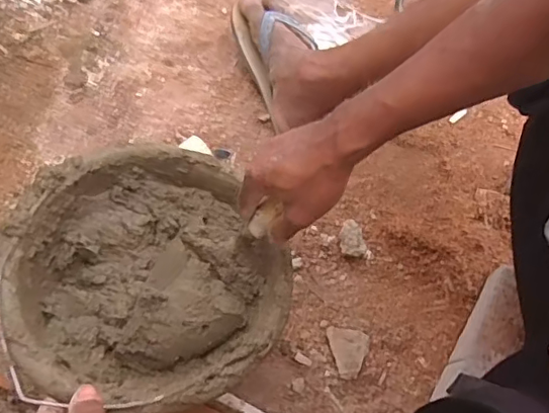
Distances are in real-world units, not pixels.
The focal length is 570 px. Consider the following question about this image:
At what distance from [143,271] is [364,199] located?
0.30 meters

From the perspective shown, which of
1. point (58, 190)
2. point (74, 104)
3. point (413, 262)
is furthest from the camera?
point (74, 104)

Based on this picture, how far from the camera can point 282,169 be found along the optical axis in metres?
0.47

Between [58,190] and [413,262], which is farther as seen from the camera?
[413,262]

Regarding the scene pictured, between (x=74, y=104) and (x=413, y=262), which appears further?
(x=74, y=104)

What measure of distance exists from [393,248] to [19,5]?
69.1cm

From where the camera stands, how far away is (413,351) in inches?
26.88

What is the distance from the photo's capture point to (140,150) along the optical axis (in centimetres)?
58.7

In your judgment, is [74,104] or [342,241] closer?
[342,241]

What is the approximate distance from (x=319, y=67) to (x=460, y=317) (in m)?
0.35

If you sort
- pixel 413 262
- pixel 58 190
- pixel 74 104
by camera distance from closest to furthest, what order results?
pixel 58 190 < pixel 413 262 < pixel 74 104

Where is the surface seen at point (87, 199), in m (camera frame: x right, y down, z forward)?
(-0.181, -0.010, 0.593)

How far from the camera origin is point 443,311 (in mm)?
691

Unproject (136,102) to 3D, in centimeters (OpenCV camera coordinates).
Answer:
(-18.3, -14.5, 79.8)

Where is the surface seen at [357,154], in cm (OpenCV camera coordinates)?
(6.8, -4.3, 44.9)

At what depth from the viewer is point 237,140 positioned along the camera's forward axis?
0.78m

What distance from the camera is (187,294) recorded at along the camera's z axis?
1.806 ft

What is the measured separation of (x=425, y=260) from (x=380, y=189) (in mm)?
111

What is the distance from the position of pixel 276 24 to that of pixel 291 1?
0.10 m

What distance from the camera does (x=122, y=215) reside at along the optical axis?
1.999ft

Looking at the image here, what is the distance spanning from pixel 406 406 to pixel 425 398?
0.02 meters

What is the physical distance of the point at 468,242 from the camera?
2.329 feet

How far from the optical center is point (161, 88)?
2.652 feet
